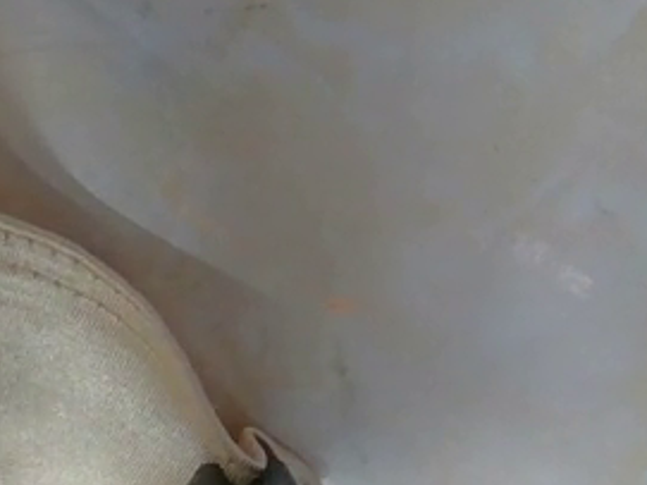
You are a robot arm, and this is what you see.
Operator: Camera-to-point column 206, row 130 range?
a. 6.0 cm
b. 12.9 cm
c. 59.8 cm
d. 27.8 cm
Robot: b
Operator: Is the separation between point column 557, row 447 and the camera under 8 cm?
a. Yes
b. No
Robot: b
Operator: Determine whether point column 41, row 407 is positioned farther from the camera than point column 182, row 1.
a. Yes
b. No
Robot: a
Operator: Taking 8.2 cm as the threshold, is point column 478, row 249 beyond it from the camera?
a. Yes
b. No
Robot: a
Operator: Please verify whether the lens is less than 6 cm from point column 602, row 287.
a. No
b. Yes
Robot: a
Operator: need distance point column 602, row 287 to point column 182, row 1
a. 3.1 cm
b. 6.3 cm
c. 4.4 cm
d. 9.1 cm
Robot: b
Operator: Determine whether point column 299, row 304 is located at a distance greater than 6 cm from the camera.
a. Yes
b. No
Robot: a
